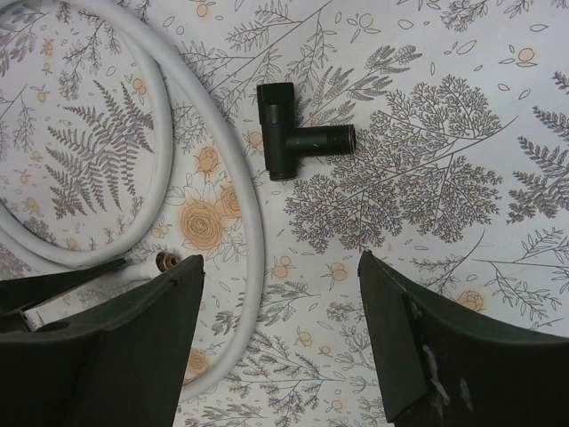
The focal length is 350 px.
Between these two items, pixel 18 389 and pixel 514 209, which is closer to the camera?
pixel 18 389

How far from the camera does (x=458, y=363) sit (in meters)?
0.065

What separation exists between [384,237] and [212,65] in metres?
0.177

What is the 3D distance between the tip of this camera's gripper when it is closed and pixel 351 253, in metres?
0.123

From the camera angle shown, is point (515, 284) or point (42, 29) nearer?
point (515, 284)

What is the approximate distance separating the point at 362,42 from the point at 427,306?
18.9cm

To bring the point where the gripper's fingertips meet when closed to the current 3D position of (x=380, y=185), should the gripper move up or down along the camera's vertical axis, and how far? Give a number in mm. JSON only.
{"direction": "up", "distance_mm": 41}

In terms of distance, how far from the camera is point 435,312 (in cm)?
8.5

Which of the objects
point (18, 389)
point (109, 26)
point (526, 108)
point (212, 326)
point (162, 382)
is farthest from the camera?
point (212, 326)

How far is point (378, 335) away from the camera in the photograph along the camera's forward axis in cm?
12.1

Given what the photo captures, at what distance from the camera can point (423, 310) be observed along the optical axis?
8.7 centimetres

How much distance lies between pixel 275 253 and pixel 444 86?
16.6 cm

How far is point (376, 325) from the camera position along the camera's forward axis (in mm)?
123

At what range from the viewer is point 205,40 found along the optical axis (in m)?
0.252

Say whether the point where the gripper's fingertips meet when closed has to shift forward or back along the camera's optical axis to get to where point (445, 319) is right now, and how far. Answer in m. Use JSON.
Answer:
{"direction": "back", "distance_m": 0.069}

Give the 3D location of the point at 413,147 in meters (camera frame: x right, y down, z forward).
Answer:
(0.085, -0.046, 0.228)

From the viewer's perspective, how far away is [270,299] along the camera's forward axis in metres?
0.293

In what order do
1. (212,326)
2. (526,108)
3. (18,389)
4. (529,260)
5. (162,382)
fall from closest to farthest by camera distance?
(18,389), (162,382), (526,108), (529,260), (212,326)

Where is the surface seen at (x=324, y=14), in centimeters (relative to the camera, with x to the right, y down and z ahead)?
(2.6, -13.1, 22.4)

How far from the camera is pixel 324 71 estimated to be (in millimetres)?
233

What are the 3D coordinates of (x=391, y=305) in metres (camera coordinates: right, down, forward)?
(0.032, 0.027, 0.105)

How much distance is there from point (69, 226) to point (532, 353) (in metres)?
0.385

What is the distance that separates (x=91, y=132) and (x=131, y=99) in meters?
0.054

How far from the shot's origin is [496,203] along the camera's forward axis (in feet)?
0.729

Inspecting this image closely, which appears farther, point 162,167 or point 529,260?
point 162,167

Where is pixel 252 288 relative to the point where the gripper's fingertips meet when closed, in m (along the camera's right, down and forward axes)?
(-0.024, 0.039, 0.134)

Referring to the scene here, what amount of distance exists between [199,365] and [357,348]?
0.158 metres
